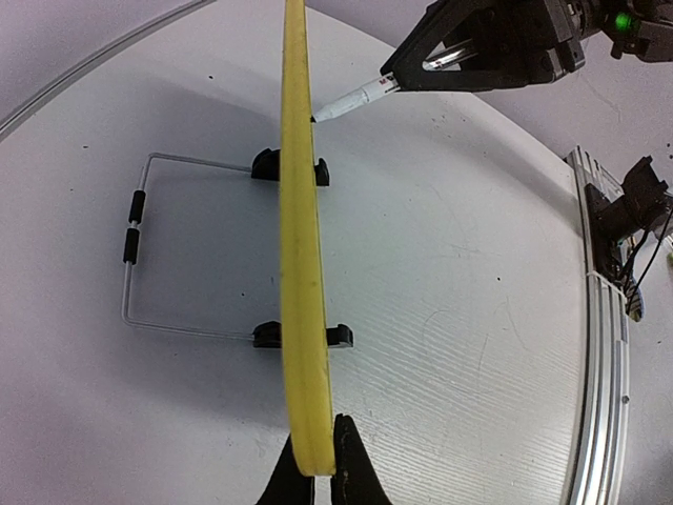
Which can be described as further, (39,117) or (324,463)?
(39,117)

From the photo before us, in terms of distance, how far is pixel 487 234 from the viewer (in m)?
0.390

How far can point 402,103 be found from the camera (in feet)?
1.538

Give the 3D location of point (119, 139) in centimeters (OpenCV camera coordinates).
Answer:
(-20.7, -10.6, 30.5)

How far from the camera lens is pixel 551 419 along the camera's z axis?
294mm

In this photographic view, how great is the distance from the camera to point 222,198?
30.8 cm

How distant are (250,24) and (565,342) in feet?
2.027

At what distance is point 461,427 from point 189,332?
23.6cm

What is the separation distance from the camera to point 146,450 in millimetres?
194

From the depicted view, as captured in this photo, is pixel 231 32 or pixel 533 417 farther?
pixel 231 32

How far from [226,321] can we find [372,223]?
16.7 centimetres

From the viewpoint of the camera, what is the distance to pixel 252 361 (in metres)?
0.249

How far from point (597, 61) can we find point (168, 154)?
0.667 m

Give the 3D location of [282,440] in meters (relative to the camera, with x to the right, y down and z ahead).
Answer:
(-0.032, 0.137, 0.226)

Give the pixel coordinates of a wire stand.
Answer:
(133, 247)

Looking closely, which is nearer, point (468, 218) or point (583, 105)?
point (468, 218)

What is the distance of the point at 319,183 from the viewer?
34.5cm

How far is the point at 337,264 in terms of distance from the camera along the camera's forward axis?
310mm
